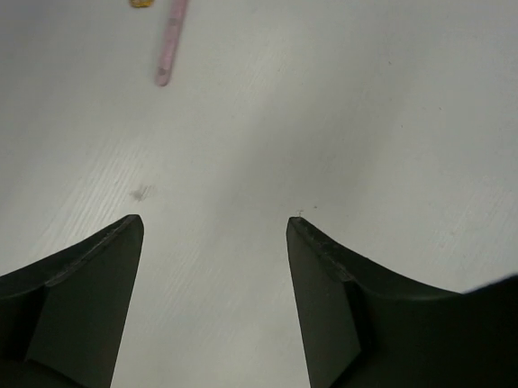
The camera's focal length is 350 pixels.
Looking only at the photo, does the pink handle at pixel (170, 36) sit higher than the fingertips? Yes.
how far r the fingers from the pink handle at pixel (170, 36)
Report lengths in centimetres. Around 22.5 centimeters.
